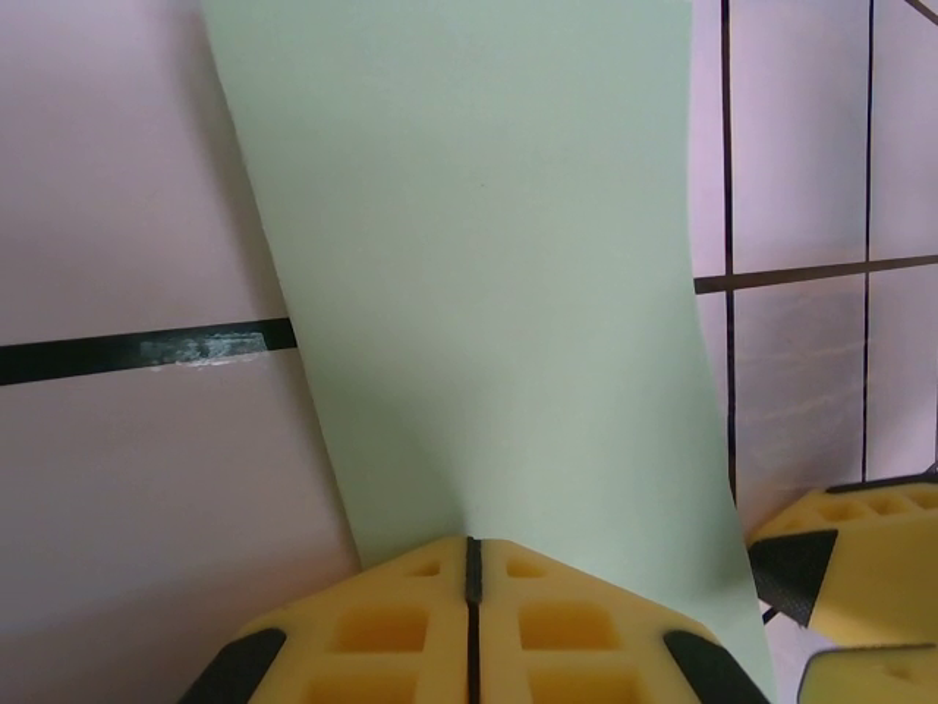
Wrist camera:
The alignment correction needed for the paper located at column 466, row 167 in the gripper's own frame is 1 millimeter to the left and 58 millimeters up.
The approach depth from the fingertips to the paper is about 28 millimeters.
